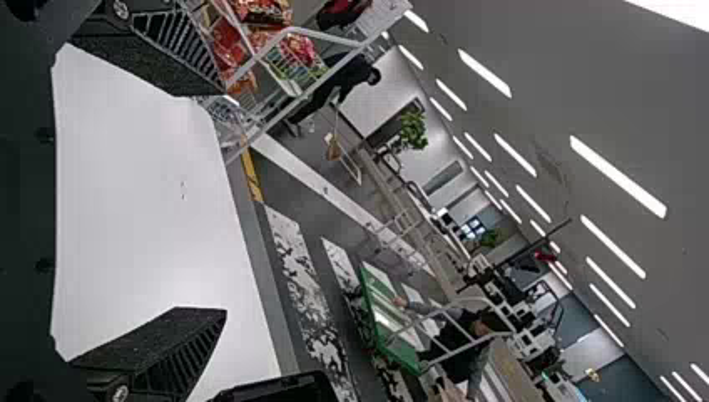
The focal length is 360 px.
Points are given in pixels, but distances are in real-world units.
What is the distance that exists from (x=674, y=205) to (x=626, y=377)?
33.255 ft

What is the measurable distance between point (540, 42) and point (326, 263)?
119.18 inches

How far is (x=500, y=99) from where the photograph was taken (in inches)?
232.15

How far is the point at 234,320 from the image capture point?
57.6cm

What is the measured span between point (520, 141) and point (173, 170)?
664.6 centimetres

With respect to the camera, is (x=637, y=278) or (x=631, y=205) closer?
(x=631, y=205)

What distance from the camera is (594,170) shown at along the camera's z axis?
4560 millimetres

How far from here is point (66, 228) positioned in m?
0.44

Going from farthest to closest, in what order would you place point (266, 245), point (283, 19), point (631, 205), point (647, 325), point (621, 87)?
point (647, 325) → point (631, 205) → point (621, 87) → point (266, 245) → point (283, 19)

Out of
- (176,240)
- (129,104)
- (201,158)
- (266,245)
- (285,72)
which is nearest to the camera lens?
(176,240)

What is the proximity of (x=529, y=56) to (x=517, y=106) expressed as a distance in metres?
1.47

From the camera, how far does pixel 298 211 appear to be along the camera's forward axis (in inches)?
127.05

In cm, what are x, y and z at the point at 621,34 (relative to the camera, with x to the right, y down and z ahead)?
(184.0, -116.4, 253.8)

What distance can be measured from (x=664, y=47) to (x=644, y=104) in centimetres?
63.3

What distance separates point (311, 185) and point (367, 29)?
2.81 meters

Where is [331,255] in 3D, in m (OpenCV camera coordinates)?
(-0.251, 0.495, 3.223)

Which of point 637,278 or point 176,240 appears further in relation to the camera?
point 637,278

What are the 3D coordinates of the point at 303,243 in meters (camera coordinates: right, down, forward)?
(-0.445, 0.347, 2.856)

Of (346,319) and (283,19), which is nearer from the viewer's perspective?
(283,19)

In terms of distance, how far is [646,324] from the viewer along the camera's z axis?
706.5 cm

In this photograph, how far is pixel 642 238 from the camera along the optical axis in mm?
4578

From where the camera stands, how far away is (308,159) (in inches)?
186.88

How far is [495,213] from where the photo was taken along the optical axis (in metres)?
10.55
